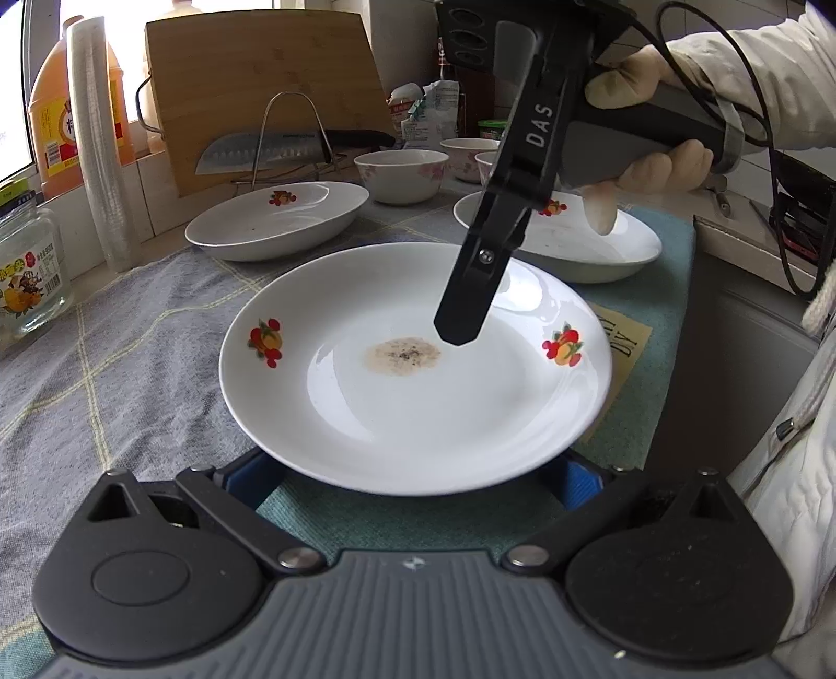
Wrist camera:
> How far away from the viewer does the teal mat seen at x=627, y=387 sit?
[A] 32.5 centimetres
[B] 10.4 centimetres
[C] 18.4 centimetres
C
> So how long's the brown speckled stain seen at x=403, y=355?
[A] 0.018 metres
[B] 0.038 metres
B
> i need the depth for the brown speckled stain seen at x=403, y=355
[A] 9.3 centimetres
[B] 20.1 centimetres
B
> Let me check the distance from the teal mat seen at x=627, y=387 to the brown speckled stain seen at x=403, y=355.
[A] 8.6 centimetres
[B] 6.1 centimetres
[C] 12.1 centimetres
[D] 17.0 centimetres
C
